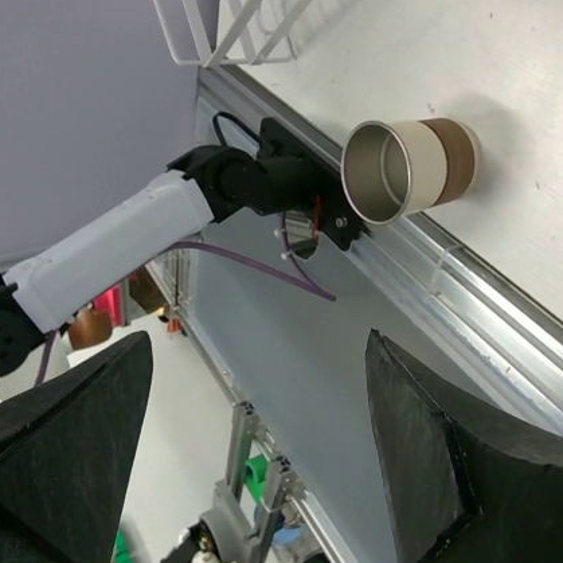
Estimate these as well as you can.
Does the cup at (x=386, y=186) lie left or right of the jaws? Right
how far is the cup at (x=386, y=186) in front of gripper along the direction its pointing Approximately 264 mm
